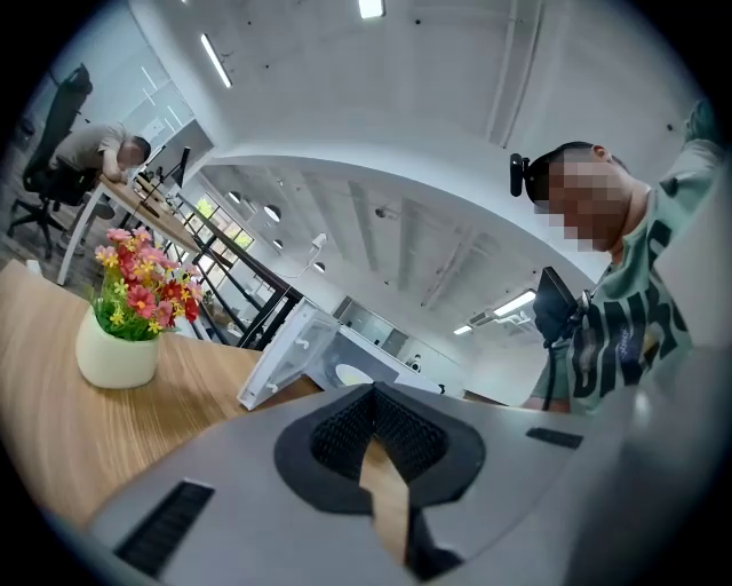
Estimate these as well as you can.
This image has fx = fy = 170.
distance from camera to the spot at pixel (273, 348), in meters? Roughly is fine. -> roughly 0.28 meters
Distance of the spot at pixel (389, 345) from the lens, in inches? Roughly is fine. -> roughly 246 inches
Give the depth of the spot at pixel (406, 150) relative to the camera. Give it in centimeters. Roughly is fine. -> roughly 135 centimeters
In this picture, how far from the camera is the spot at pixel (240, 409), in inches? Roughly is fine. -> roughly 10 inches
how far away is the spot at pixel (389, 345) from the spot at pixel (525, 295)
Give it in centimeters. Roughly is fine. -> roughly 475 centimeters
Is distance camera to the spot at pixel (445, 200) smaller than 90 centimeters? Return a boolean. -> false
